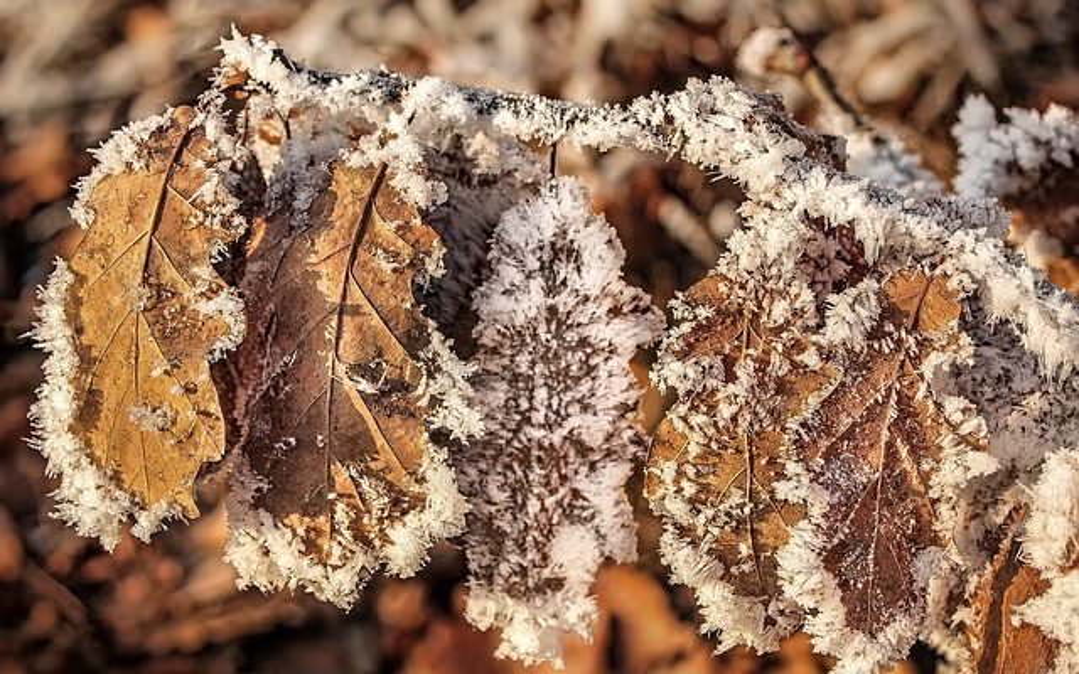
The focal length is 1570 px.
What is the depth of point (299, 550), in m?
0.297
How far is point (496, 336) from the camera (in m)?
0.309
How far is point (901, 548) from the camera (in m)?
0.294
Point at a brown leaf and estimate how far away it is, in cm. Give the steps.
Location: (338, 368)
Endpoints: (331, 597), (348, 165)
Apparent size = √((348 - 331)² + (597 - 165)²) = 432 px
Physical size ≈ 8.0 cm
Depth = focal length · physical size / apparent size = 1570 · 8.0 / 432 = 29.1 cm
